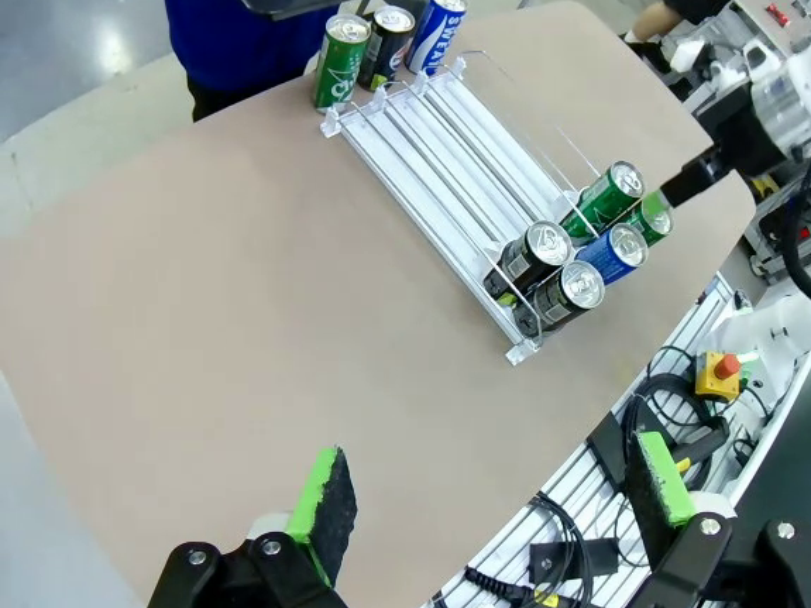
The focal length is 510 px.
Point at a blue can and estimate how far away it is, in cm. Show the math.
Position in the image: (618, 251)
Endpoints: (602, 235), (629, 273)
Apparent span = √((629 - 602)² + (273 - 235)²) = 47 px
Real span ≈ 5.0 cm
Depth = focal length × real span / apparent span = 510 × 5.0 / 47 = 54.3 cm
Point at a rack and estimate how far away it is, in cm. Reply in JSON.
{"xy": [471, 181], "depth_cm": 64.7}
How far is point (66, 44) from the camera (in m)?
1.368
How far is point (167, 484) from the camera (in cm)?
41.8
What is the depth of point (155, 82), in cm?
145.3
